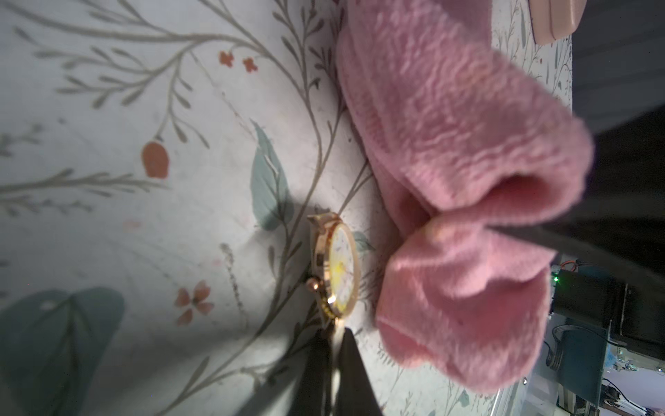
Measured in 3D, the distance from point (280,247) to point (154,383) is 2 inches.
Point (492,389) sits 4 inches from the camera.
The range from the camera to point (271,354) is 3 inches.
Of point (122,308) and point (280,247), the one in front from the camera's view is point (122,308).
